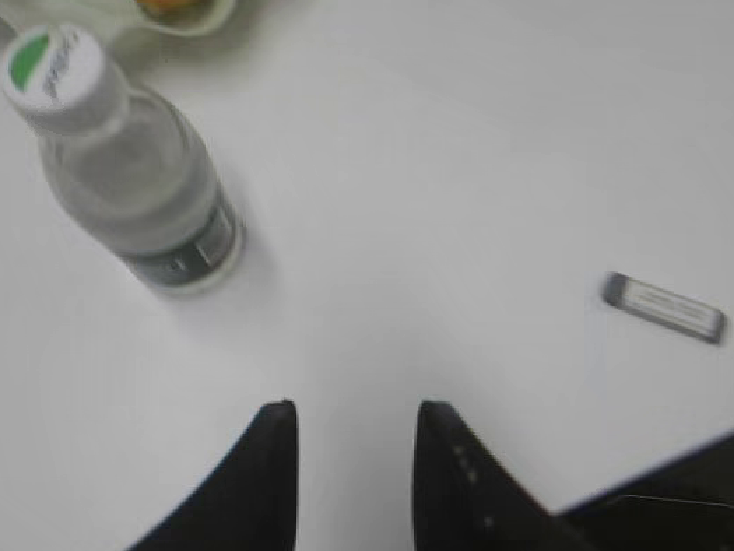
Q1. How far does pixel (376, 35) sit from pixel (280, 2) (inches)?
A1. Roughly 2.4 in

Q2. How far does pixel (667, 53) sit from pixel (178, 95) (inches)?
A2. Roughly 11.0 in

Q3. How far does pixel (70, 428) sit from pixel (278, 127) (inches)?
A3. Roughly 7.5 in

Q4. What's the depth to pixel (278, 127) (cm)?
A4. Roughly 38.3 cm

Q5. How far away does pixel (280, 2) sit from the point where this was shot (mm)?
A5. Roughly 407 mm

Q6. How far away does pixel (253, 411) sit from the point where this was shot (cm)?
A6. Roughly 33.7 cm

